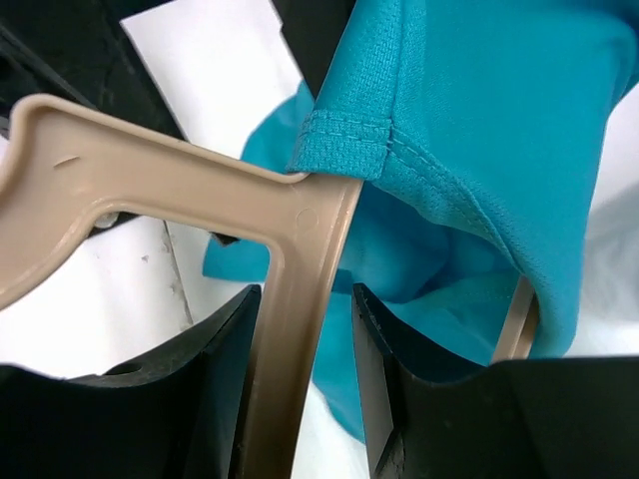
depth at the spot at pixel <172, 288>: 37.0 cm
distance the spot at pixel <249, 454> to the spot at pixel <524, 151>: 11.3 cm
dist the spot at pixel <172, 288> to the spot at pixel <189, 172>: 31.4 cm
